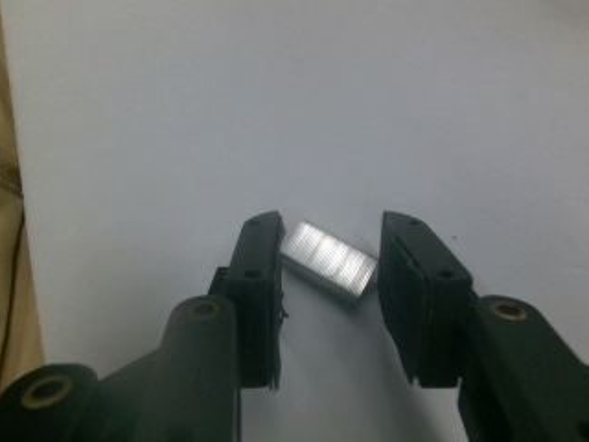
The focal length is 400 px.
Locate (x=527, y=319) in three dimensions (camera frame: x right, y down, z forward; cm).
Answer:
(3.7, 1.5, 6.2)

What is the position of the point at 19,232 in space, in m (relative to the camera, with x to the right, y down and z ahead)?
(-0.169, 0.007, 0.244)

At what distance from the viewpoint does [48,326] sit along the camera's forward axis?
111 millimetres

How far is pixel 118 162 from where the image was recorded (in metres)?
0.135

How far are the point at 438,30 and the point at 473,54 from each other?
0.018m

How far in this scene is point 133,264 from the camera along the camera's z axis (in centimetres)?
11.8

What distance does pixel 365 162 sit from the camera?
0.131m

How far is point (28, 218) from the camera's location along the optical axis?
127 millimetres

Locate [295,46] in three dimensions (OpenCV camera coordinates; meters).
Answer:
(0.000, -0.068, 0.157)

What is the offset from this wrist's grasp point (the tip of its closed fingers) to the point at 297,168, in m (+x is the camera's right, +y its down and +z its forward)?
(-0.008, -0.024, 0.019)

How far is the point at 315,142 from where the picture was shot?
136 millimetres

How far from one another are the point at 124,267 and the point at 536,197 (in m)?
0.128

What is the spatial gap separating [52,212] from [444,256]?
11.8 cm

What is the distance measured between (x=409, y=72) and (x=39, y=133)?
0.446 feet

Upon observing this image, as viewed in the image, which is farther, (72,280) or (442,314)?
(72,280)

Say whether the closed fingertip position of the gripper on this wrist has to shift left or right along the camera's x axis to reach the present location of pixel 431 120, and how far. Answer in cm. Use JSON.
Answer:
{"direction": "right", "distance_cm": 3.8}

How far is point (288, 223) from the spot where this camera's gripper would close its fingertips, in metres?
0.016

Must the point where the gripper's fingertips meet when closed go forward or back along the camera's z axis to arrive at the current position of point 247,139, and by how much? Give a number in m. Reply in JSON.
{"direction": "forward", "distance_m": 0.025}

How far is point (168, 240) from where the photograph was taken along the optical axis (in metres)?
0.121

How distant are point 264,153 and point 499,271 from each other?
0.265 feet

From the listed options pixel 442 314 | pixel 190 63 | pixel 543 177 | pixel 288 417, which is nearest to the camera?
pixel 442 314

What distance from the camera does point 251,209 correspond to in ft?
0.412

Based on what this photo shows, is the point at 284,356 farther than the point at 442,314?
Yes

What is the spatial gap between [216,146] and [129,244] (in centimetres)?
4.3

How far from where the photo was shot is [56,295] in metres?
0.115

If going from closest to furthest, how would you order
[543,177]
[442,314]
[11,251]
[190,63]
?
[442,314]
[543,177]
[190,63]
[11,251]

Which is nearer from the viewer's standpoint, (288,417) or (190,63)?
(288,417)
